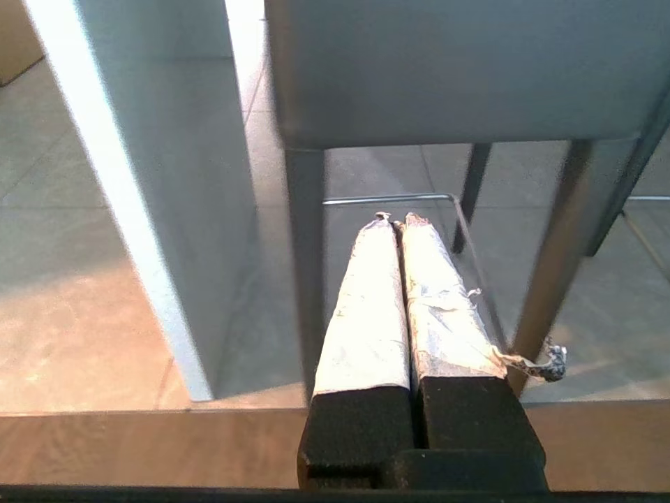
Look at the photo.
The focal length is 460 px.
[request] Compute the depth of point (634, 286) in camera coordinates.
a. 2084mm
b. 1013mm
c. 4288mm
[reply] b
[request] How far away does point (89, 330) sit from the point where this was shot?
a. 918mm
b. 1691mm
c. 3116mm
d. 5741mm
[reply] a
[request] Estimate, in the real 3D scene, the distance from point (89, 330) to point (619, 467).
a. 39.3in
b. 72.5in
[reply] a
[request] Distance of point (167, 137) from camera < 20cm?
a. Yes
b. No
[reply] b
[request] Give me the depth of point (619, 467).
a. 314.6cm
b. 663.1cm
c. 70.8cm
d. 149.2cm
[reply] c
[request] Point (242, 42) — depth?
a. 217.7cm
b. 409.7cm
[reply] a
